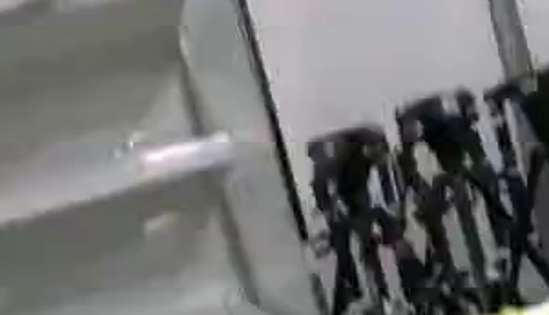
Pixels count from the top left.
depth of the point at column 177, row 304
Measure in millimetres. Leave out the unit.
1375
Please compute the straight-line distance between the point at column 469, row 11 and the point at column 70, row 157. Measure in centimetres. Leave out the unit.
129.4
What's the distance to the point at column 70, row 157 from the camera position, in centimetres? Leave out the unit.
137.8
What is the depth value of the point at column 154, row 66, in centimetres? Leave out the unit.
146.8
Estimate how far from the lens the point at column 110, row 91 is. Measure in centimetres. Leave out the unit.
143.1
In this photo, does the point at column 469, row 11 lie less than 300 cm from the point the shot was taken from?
yep
